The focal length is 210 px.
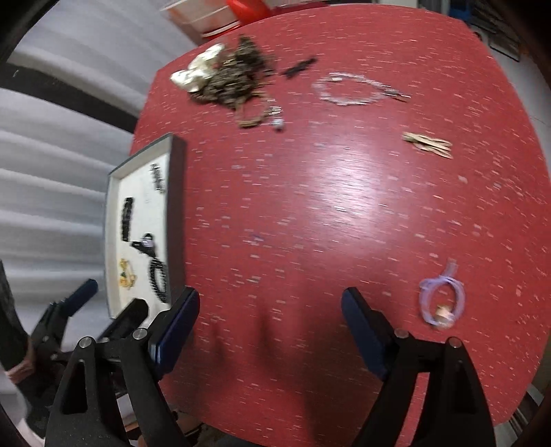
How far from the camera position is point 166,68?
37.0 centimetres

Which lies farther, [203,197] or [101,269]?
[101,269]

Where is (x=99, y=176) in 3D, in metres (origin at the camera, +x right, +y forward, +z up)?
(-0.459, 0.421, 0.157)

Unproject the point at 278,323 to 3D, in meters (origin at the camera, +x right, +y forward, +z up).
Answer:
(0.009, 0.211, -0.093)

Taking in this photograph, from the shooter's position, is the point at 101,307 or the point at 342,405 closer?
the point at 342,405

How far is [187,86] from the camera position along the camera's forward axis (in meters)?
0.252

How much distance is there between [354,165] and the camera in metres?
0.191

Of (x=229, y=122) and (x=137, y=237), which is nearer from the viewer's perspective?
(x=229, y=122)

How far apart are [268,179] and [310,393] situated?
24.9 cm

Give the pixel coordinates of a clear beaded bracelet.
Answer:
(348, 88)

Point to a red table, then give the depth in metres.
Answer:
(310, 213), 0.206 metres

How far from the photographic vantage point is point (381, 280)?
0.175 metres

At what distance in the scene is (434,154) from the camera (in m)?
0.156

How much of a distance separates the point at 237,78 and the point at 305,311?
29.6cm

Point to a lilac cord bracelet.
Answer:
(442,299)

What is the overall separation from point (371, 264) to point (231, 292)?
154mm

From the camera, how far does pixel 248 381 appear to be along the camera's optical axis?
0.720ft

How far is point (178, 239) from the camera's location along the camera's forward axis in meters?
0.265

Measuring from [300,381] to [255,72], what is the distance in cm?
41.0

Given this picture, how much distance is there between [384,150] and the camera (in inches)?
7.03
